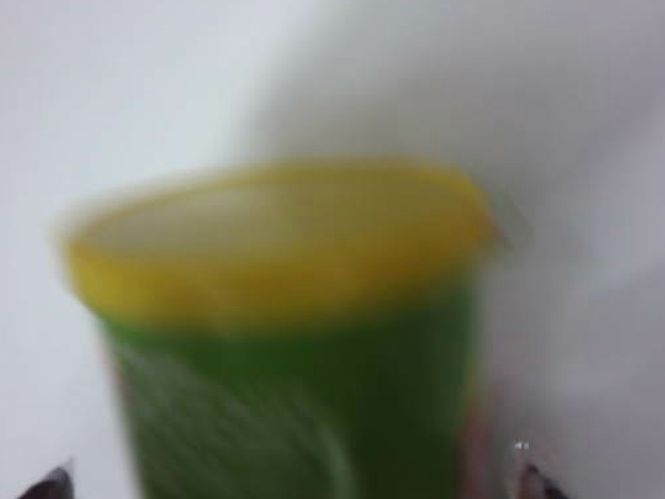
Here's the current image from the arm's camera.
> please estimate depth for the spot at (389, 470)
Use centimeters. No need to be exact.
9 centimetres
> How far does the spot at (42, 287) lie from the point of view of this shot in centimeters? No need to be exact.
19 centimetres
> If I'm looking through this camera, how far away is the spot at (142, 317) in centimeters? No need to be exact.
8 centimetres
